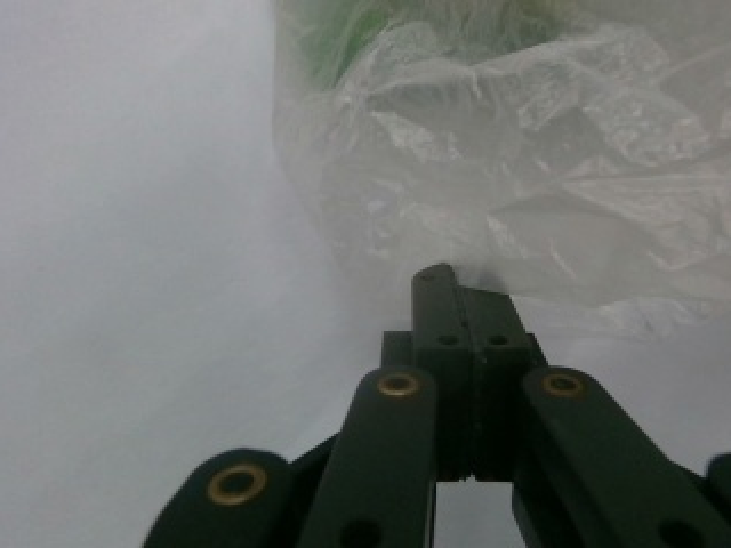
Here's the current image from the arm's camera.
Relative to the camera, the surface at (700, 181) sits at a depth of 16.3 cm.
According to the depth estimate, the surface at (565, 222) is 15.2 cm from the camera.
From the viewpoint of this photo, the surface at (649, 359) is 14.5 cm away.
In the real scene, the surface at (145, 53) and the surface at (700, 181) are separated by 21.4 cm, point to point.
